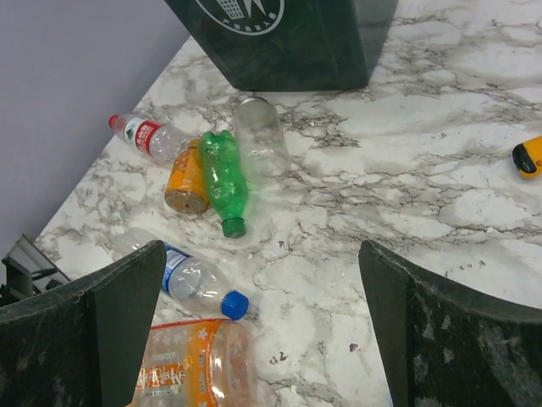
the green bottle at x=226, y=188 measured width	56 millimetres
